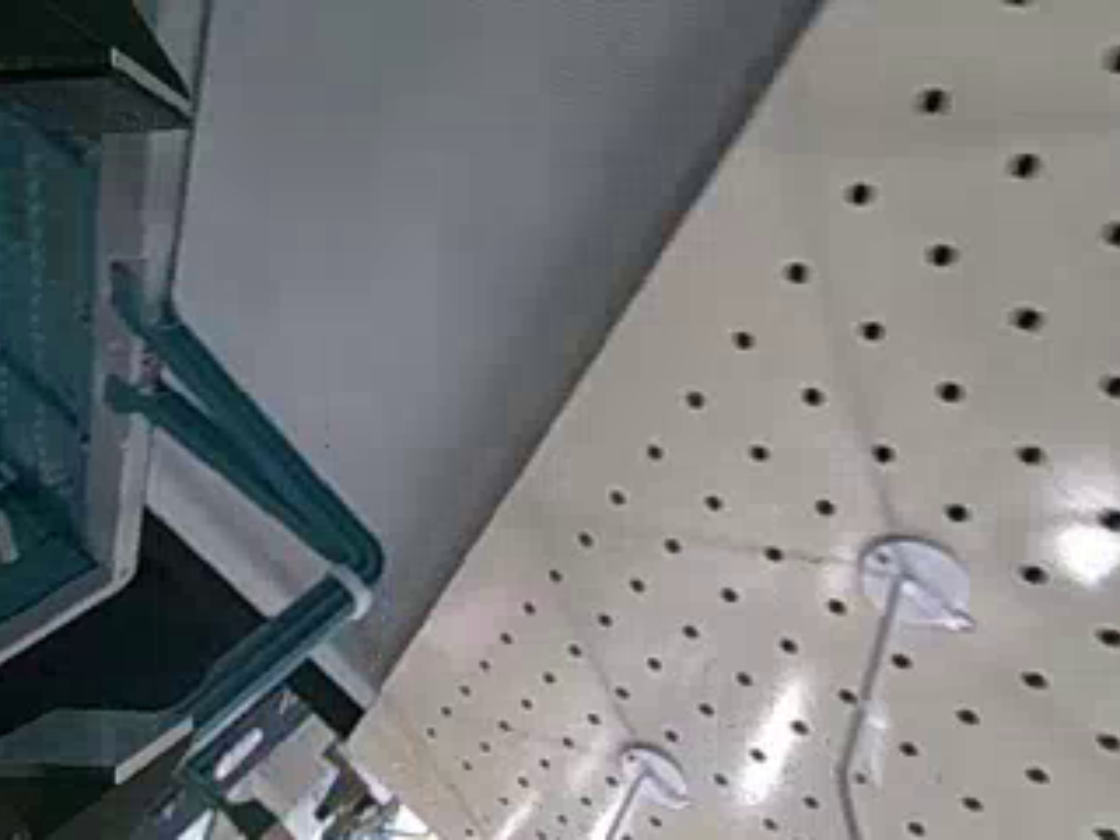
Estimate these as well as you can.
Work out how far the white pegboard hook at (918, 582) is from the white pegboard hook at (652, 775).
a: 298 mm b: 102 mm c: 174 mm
c: 174 mm
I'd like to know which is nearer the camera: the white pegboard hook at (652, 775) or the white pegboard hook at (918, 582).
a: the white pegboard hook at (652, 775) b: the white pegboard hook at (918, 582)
b: the white pegboard hook at (918, 582)
